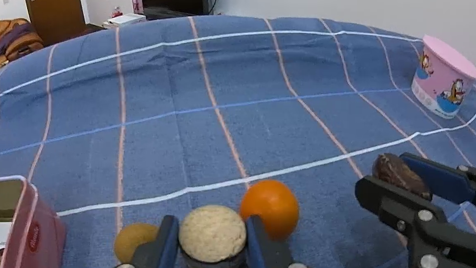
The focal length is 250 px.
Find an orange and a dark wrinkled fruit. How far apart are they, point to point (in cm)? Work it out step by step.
Orange: at (270, 200), depth ≈ 12.9 cm
Dark wrinkled fruit: at (389, 168), depth ≈ 10.9 cm
Gap across the image ≈ 6.5 cm
Depth gap = 12.9 − 10.9 = 2.0 cm
Distance = √(gap across the image² + depth gap²) = √(6.5² + 2.0²) = 6.8 cm
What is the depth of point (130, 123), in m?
0.224
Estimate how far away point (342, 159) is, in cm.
18.4
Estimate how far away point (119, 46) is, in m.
0.249
